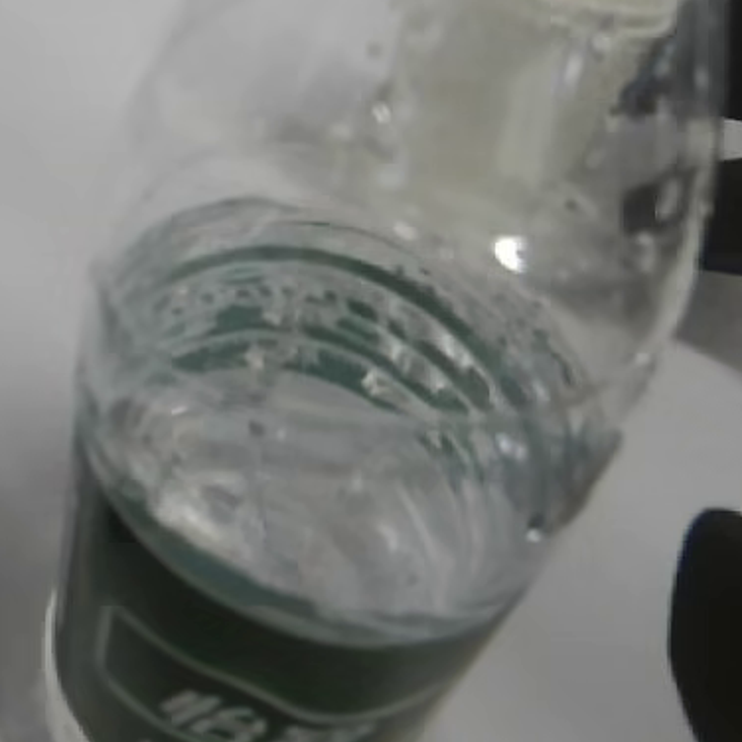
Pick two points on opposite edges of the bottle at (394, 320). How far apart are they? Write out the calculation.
True size: about 14.6 cm
Opposite edges: (91, 278), (654, 356)
Size in the image = sqrt((654 - 91)^2 + (356 - 278)^2) = 568 px
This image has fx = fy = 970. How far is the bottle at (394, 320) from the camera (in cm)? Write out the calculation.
Distance = focal length * true size / size in the image = 970 * 14.6 / 568 = 24.9 cm
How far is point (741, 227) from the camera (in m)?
0.250
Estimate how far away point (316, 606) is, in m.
0.094
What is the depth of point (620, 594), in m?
0.198
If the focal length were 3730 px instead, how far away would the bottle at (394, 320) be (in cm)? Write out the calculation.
Distance = focal length * true size / size in the image = 3730 * 14.6 / 568 = 95.9 cm
